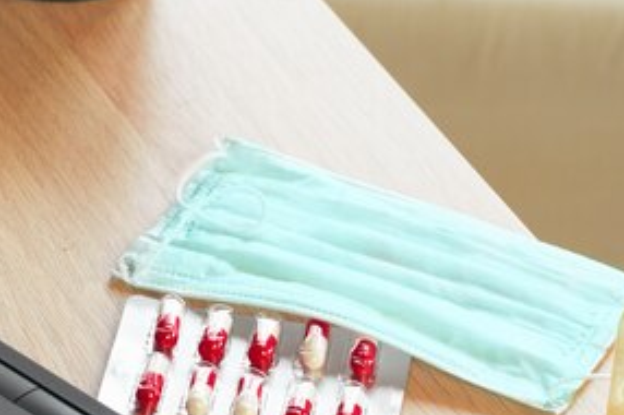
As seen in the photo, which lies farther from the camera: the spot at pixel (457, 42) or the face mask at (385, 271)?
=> That would be the spot at pixel (457, 42).
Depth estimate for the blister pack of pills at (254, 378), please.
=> 110.0 cm, roughly.
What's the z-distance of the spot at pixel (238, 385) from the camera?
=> Its depth is about 110.0 cm.
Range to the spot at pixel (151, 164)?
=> I'd say 120.4 cm.
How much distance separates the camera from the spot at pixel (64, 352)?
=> Somewhere near 111.8 cm.
